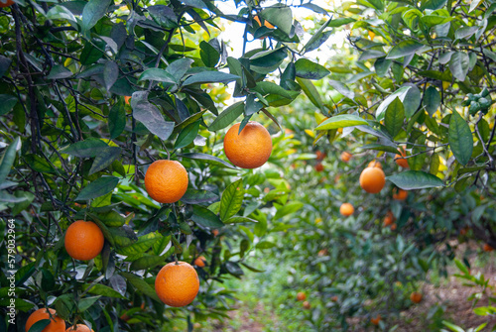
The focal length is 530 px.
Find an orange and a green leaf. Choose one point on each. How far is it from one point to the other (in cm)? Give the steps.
Orange: at (248, 145), depth: about 82.7 cm
Green leaf: at (415, 180), depth: about 90.1 cm
Gap across the image: about 28.9 cm
Depth gap = 90.1 - 82.7 = 7.4 cm
Total distance = sqrt(gap across the image^2 + depth gap^2) = sqrt(28.9^2 + 7.4^2) = 29.8 cm
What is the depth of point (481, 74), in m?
1.143
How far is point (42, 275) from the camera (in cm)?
87.7
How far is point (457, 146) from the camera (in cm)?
90.4
